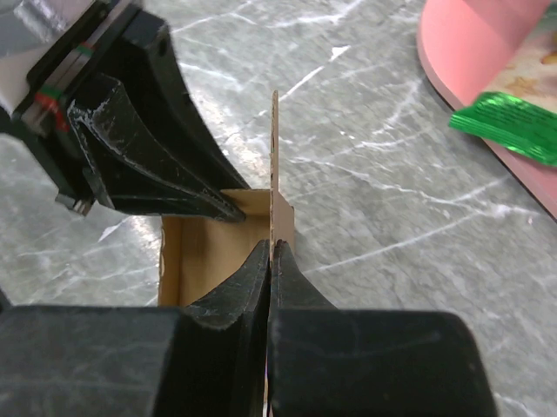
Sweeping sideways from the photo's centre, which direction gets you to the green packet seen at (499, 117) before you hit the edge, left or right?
right
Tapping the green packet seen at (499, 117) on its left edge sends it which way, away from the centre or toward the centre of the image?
away from the centre
